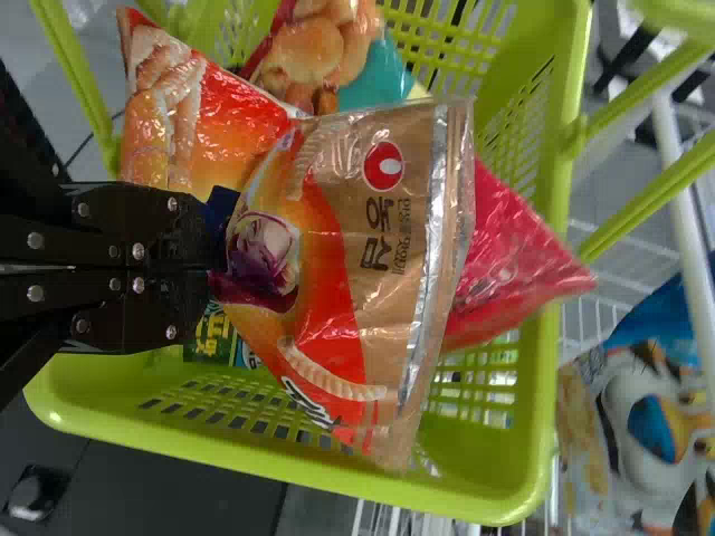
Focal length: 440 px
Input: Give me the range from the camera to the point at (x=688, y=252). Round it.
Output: 10 inches.
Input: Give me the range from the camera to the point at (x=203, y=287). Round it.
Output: 7 inches.
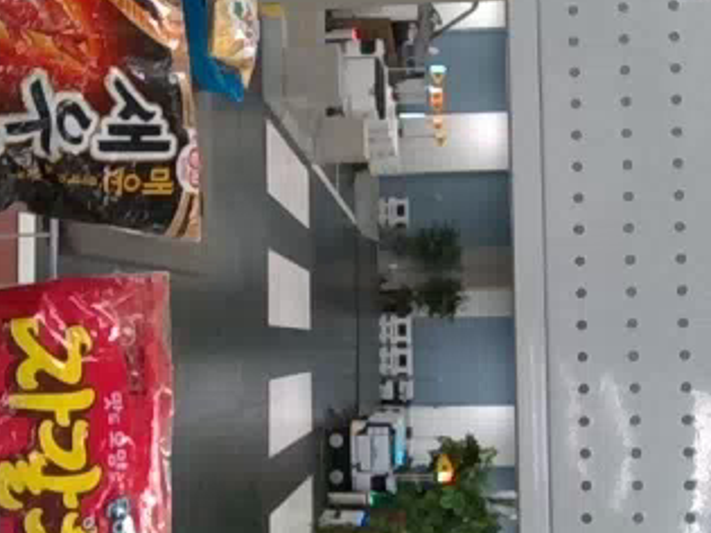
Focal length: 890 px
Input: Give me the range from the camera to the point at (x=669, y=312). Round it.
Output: 18 inches.
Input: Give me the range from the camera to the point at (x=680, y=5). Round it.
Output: 18 inches.
